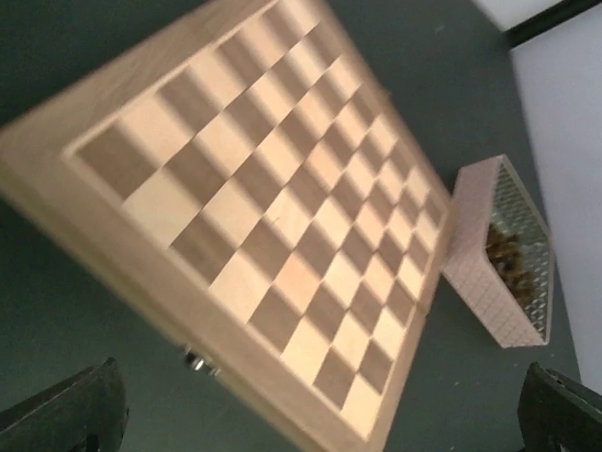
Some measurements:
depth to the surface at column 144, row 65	23.7 cm
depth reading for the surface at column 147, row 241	21.6 cm
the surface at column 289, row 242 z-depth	27.8 cm
